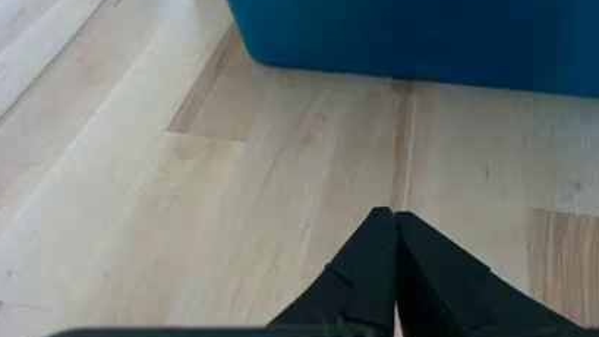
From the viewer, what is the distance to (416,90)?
25.1 cm

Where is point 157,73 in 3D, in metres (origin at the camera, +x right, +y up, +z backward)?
(-0.081, 0.055, -0.282)

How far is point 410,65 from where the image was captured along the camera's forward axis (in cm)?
24.6

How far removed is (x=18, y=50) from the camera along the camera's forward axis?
310mm

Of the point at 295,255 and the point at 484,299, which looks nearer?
the point at 484,299

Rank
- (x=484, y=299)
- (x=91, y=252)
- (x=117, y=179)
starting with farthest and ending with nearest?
(x=117, y=179), (x=91, y=252), (x=484, y=299)

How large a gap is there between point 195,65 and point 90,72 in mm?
62

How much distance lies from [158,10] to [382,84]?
0.548 feet

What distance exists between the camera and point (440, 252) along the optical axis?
8.1 centimetres

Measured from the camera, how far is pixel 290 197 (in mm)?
216

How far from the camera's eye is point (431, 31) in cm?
22.3

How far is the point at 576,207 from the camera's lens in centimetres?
19.4

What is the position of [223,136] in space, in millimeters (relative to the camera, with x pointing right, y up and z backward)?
(-38, 16, -244)

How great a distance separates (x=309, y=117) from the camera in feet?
0.81

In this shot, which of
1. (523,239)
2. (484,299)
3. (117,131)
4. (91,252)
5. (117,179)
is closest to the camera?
(484,299)

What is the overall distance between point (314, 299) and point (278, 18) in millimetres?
199

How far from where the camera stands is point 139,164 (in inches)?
9.34

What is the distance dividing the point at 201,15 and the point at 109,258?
178mm

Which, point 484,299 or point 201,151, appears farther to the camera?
point 201,151

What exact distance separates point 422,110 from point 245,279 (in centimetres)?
12.3

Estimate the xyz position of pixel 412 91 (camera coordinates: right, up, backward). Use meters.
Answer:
(0.061, 0.042, -0.251)

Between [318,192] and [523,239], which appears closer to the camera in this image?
[523,239]

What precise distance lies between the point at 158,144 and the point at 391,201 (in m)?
0.12
